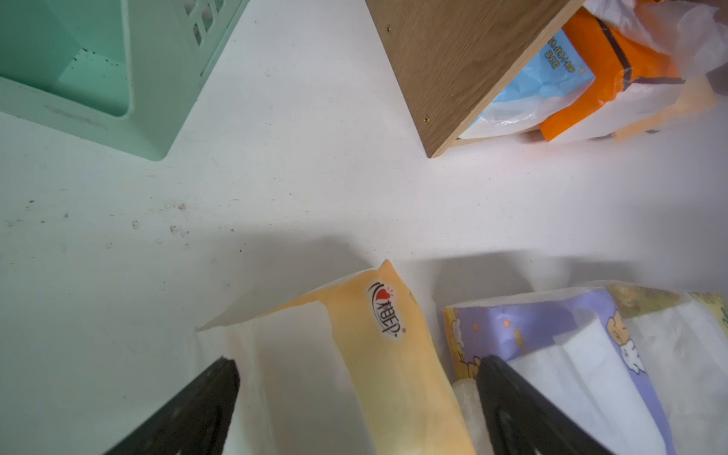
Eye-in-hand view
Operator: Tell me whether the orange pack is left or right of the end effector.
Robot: Right.
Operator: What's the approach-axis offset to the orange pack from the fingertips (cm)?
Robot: 15.1 cm.
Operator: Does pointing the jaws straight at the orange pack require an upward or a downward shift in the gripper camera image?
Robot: Up.
